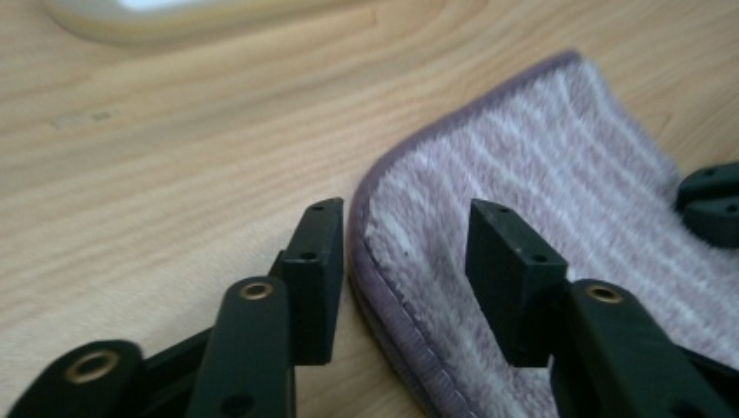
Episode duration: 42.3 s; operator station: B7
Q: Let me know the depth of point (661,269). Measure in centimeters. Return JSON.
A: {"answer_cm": 13.7}
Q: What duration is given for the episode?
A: 42.3 s
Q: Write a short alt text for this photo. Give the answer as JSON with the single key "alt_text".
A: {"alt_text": "Black gripper fingers over the rounded corner of a fuzzy purple-grey cloth on a light wood surface"}
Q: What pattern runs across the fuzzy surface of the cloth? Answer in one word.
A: Stripes
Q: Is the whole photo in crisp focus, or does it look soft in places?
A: It looks soft in places, with the pale object at the top edge noticeably blurred.
